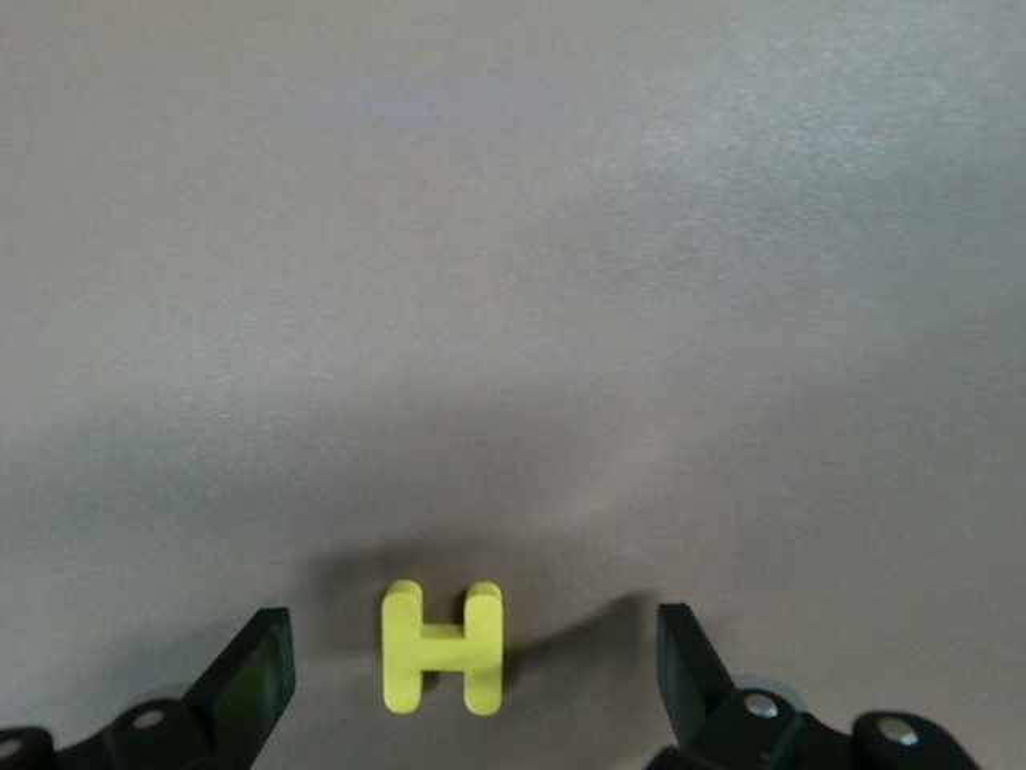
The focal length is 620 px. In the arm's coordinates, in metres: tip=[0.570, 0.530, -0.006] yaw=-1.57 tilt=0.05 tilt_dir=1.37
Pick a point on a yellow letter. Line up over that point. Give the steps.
Yellow letter: at (414, 648)
Where the gripper would land: (475, 613)
Gap right in the image ≈ -0.013 m
Gap up in the image ≈ -0.002 m
Image right, in the arm's axes = (cos(yaw), sin(yaw)) = (cos(-1.57), sin(-1.57)) = (0.001, -1.000)
Image up, in the arm's axes = (-sin(yaw), cos(yaw)) = (1.000, 0.001)
Move = gap right × image right + gap up × image up = -0.013 × (0.001, -1.000) + (-0.002) × (1.000, 0.001) = (-0.002, 0.013) m
Target = tip + move = (0.570, 0.530) + (-0.002, 0.013) = (0.568, 0.543) m
Length of the move = √((-0.002)² + 0.013²) = 0.013 m
Lined up before the move (within 0.02 m)? 0.013 < 0.02, so yes
